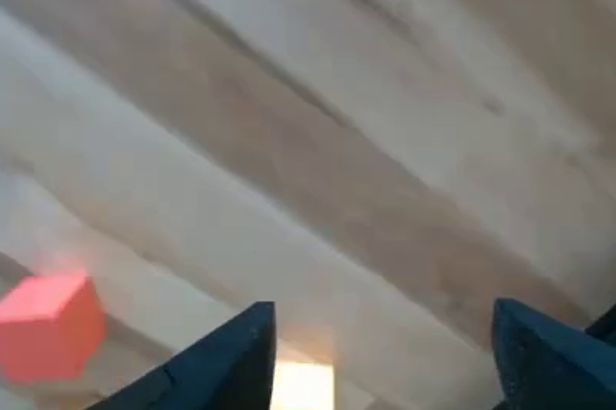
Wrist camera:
> Two claims: the orange cube seen at (298, 409) is to the left of the red cube seen at (44, 323), or the orange cube seen at (298, 409) is to the right of the red cube seen at (44, 323), from the camera's view. Which direction appears in the false claim: right or left?
left
> Pick the item nearer the photo's left edge: the red cube seen at (44, 323) or the orange cube seen at (298, 409)?
the red cube
